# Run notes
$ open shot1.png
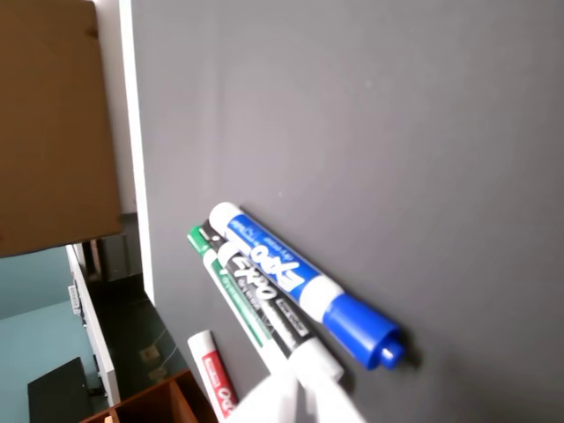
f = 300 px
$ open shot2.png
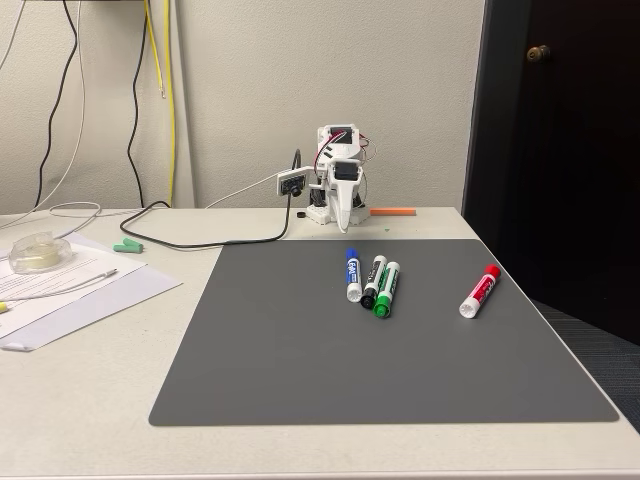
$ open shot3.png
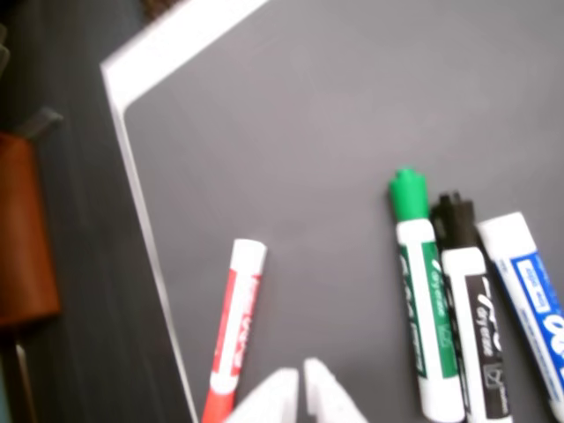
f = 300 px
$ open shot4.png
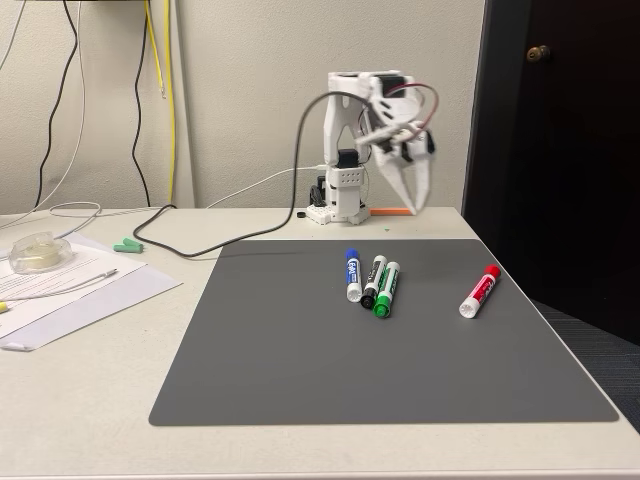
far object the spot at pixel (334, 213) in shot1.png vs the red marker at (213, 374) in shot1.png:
The red marker at (213, 374) in shot1.png.
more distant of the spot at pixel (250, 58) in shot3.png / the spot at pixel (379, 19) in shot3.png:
The spot at pixel (250, 58) in shot3.png.
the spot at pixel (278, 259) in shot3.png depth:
206 millimeters.
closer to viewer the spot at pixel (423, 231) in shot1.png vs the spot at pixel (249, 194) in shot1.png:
The spot at pixel (423, 231) in shot1.png.
